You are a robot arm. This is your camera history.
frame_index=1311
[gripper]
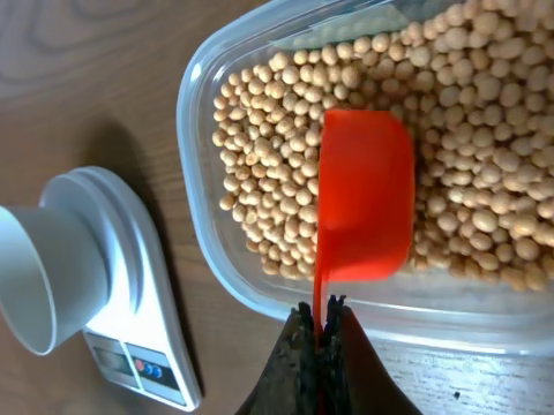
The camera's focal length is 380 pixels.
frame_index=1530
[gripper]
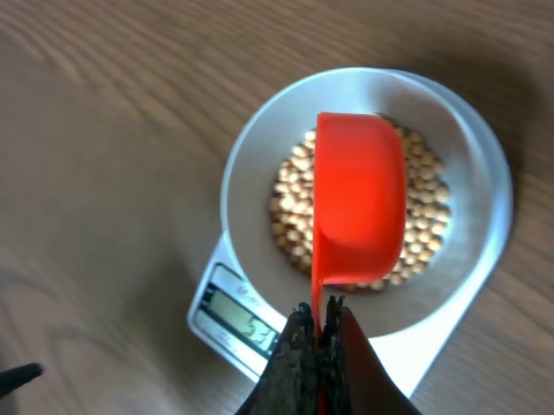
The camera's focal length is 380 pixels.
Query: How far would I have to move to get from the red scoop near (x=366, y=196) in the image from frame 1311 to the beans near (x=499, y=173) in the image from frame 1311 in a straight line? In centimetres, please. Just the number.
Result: 4.6
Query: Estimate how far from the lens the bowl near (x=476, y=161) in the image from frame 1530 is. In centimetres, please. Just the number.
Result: 17.5
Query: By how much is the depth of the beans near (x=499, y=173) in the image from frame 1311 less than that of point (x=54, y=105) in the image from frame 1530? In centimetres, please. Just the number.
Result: 25.1
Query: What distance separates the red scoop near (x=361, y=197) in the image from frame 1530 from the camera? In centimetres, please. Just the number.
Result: 9.8
